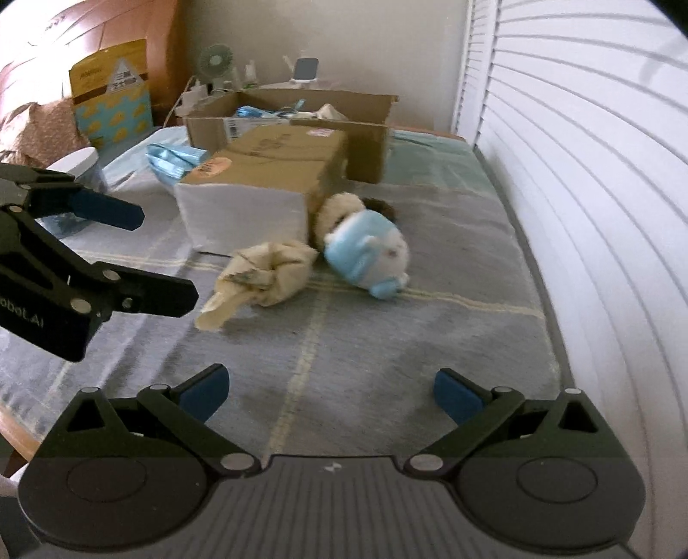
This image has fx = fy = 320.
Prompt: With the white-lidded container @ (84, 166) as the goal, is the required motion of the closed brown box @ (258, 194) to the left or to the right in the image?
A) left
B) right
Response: A

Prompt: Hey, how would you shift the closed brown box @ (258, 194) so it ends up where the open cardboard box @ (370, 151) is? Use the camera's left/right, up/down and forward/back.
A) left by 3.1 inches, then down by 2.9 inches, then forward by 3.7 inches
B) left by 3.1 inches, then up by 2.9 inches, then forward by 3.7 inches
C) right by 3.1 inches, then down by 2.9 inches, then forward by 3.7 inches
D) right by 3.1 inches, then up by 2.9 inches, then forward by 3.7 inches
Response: D

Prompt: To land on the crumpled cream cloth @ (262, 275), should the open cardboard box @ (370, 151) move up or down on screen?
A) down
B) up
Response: A

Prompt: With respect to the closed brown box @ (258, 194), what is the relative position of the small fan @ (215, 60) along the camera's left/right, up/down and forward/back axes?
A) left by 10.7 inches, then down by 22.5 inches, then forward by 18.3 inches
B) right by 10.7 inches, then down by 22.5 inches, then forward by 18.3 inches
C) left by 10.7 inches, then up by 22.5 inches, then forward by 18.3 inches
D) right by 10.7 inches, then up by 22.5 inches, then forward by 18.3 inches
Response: C

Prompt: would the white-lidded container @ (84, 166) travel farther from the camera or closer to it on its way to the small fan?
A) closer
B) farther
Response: B

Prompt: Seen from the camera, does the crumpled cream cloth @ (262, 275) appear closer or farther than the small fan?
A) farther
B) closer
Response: B

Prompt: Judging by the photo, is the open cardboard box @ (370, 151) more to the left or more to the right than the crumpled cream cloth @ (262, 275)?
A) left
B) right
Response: B

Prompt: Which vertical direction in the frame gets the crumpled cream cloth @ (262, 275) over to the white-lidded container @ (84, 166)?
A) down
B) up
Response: B

